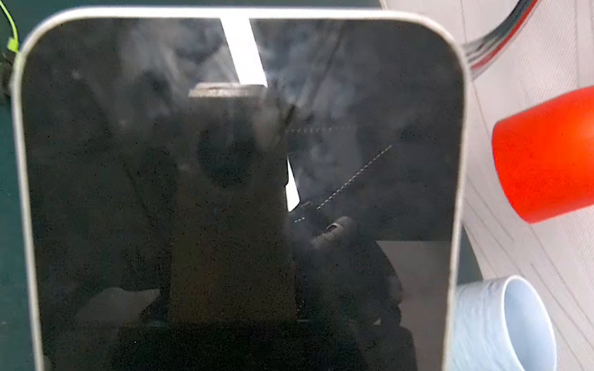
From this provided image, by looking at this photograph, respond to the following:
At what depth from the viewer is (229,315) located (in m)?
0.080

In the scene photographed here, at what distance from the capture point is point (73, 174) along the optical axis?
76 mm

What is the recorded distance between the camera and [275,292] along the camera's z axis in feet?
0.269

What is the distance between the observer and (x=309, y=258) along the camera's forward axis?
84mm

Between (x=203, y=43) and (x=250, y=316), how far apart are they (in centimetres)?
4.4

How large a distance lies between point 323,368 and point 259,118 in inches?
1.69

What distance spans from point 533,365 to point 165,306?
43.4cm

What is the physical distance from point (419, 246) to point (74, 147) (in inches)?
2.48

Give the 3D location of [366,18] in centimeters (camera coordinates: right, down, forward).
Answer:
(1.1, -2.6, 8.6)

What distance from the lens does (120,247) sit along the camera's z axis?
3.04 inches

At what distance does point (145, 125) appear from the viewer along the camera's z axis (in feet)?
0.260

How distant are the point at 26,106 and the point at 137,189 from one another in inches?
0.88

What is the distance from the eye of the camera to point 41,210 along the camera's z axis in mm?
75

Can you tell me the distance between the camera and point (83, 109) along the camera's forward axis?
0.252 ft

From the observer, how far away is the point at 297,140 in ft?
0.276

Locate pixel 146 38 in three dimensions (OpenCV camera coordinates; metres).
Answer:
(-0.025, -0.022, 0.080)

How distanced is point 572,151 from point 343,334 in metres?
0.319

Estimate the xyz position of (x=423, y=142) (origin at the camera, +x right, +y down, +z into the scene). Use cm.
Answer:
(2.1, -0.6, 8.8)
